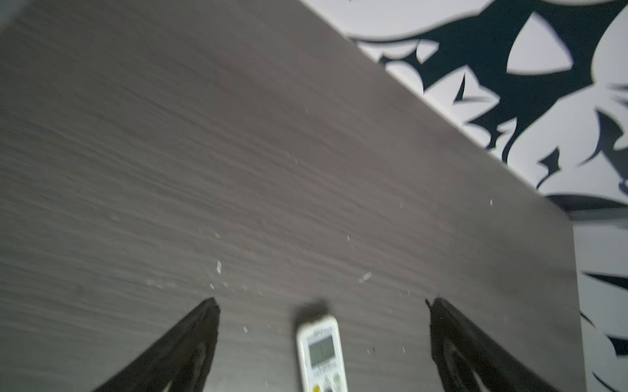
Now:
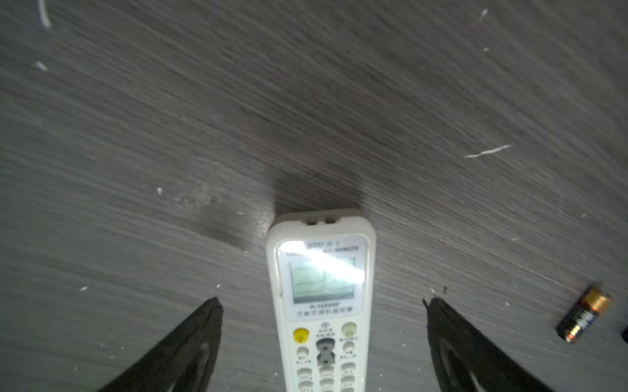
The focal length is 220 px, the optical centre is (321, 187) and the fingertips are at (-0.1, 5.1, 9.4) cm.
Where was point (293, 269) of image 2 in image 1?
[309, 347]
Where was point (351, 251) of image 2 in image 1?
[329, 331]
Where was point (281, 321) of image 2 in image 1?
[307, 381]
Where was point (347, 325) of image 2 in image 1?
[335, 377]
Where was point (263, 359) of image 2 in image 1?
out of view
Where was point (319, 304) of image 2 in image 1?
[322, 365]
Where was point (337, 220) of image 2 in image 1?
[321, 319]
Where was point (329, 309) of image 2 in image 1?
[326, 368]
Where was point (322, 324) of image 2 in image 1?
[325, 379]
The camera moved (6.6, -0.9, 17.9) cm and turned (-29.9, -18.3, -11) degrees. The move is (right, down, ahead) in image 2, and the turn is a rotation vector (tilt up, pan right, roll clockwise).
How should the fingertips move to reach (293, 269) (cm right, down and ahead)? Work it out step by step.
Match in image 1: (309, 347)
Lens distortion: small
Without the rotation = (309, 347) rotated by (29.9, 18.3, 11) degrees = (362, 214)
Shift in x = 362 − 293 = 69 px
Pixels from centre = 362 − 321 = 41 px
Depth = (focal length × move right − pixels from centre × move ahead) ÷ shift = (220 × 6.6 − 41 × 17.9) ÷ 69 = (1452 − 733.9) ÷ 69 = 718.1 ÷ 69 = 10.4 cm
Right of the camera ≈ -1.3 cm
Down from the camera ≈ 3.7 cm
Offset = (right, down, depth) − fingertips = (-1.3, 3.7, 10.4) − (-0.1, 5.1, 9.4) = (-1.2, -1.4, 1.0) cm
If I closed now, would that point be between the fingertips? no
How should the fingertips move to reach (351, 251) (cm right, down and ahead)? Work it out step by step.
Match in image 1: (329, 331)
Lens distortion: small, but non-square pixels can throw off triangulation
Depth by eye ≈ 9.9 cm
Right of the camera ≈ 1.4 cm
Down from the camera ≈ 2.7 cm
Offset = (right, down, depth) − fingertips = (1.4, 2.7, 9.9) − (-0.1, 5.1, 9.4) = (1.5, -2.4, 0.5) cm
If I closed now, would that point be between the fingertips? no
